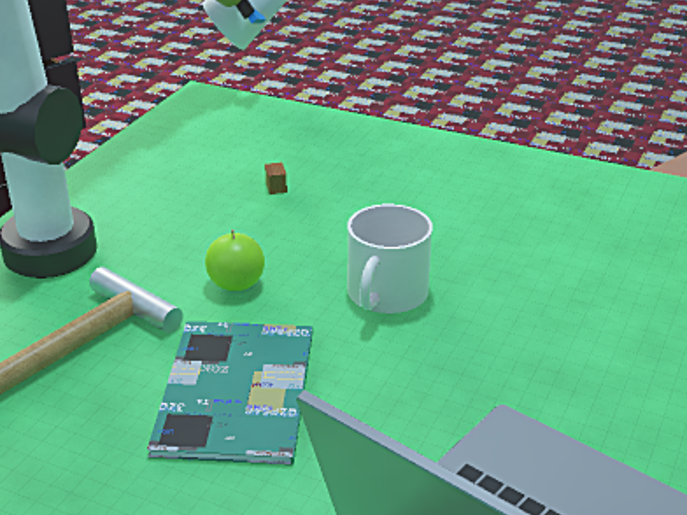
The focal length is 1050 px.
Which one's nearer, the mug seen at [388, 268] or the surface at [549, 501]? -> The surface at [549, 501]
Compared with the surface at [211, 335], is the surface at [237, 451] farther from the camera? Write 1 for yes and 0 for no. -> 0
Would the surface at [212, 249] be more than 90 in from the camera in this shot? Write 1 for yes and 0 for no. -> 0
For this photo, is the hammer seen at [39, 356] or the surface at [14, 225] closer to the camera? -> The hammer seen at [39, 356]
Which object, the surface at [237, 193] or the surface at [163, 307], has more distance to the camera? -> The surface at [237, 193]
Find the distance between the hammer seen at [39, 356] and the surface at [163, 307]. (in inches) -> 4.9 in
